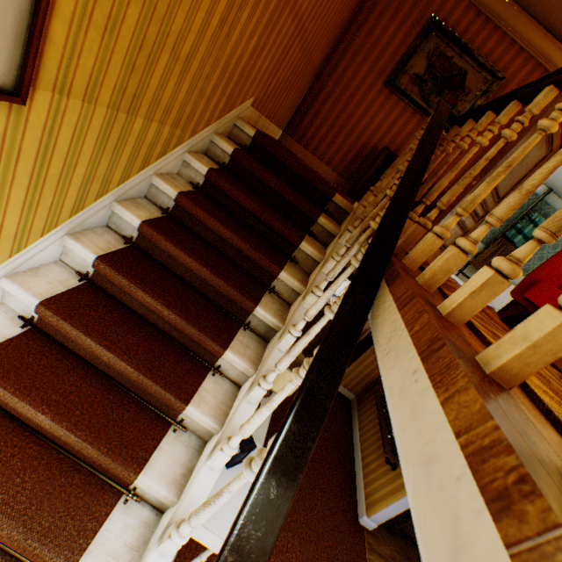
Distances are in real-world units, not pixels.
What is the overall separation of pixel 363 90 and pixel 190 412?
5.13 metres

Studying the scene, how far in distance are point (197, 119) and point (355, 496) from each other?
226 inches

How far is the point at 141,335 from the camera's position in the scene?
191cm

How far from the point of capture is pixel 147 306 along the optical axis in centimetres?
199

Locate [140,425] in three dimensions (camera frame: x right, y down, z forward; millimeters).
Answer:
(-850, 877, 1706)

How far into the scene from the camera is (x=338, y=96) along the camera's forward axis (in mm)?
4602

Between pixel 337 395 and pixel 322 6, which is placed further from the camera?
pixel 337 395

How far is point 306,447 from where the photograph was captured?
951 millimetres

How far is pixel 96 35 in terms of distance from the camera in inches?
48.9

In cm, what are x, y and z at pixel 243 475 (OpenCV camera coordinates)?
(-15, 78, 113)

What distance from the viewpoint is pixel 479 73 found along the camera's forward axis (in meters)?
4.15

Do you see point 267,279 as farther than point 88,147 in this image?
Yes

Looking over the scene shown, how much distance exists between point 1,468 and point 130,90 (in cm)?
209

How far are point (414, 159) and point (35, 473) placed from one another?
2.97 meters

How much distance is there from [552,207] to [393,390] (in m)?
10.5

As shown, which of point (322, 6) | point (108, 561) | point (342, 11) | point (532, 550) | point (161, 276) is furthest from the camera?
point (342, 11)

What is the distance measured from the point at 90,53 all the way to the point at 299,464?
1906mm

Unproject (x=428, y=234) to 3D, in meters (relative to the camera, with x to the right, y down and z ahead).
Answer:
(0.87, -0.27, 1.66)

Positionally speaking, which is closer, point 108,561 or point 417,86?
point 108,561

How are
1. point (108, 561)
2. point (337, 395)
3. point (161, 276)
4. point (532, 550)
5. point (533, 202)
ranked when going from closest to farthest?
1. point (532, 550)
2. point (108, 561)
3. point (161, 276)
4. point (337, 395)
5. point (533, 202)

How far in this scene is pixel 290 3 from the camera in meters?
2.46

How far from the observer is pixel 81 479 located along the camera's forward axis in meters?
1.55

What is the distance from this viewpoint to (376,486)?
446cm
